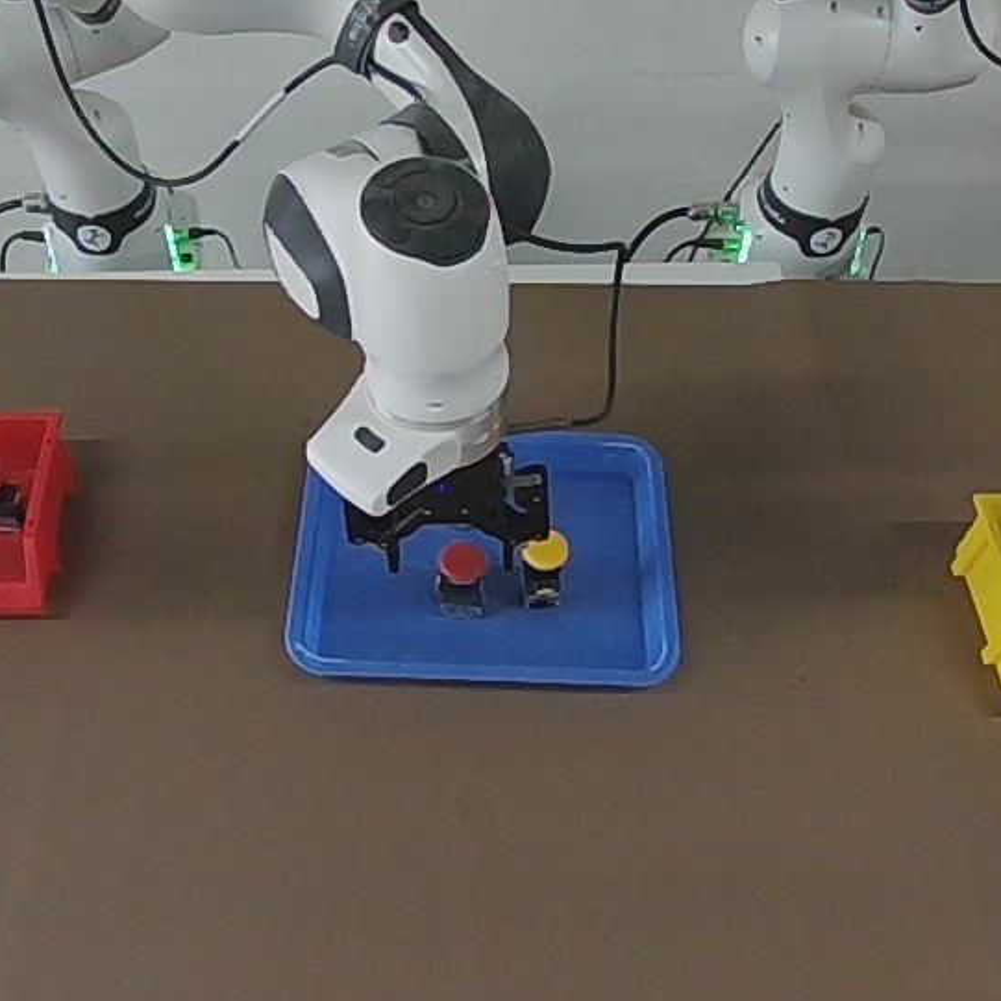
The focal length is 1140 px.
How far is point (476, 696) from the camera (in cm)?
95.9
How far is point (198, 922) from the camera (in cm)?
84.7
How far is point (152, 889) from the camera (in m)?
0.861
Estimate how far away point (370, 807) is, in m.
0.901
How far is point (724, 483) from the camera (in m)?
1.093
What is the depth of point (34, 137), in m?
1.163
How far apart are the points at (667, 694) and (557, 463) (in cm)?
25.6
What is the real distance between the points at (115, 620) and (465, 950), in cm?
41.0
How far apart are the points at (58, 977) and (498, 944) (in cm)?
32.1
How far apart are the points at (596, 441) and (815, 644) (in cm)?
27.3
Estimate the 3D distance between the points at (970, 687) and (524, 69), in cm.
118.3
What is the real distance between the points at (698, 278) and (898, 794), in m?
0.602
